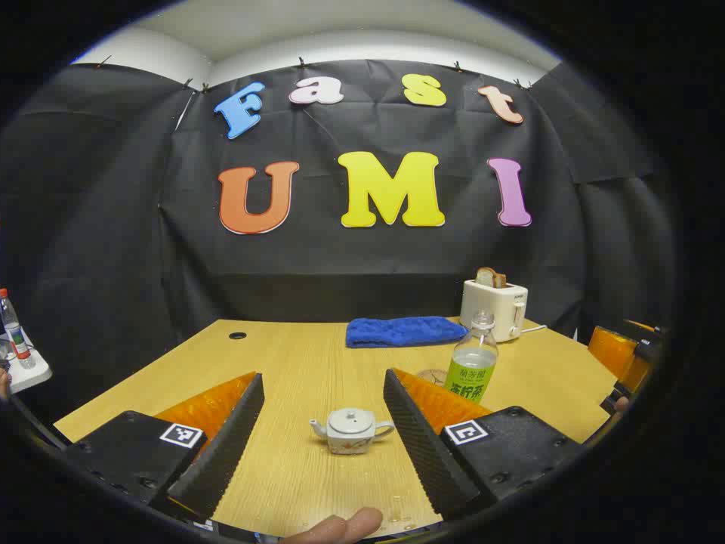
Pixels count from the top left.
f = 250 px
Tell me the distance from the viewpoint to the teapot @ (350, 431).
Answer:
21.3 cm
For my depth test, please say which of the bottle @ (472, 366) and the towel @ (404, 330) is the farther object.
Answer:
the towel
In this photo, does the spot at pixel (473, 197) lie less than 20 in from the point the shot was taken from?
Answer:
no
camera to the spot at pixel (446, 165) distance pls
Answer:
74.0 cm
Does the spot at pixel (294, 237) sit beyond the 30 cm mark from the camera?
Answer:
yes
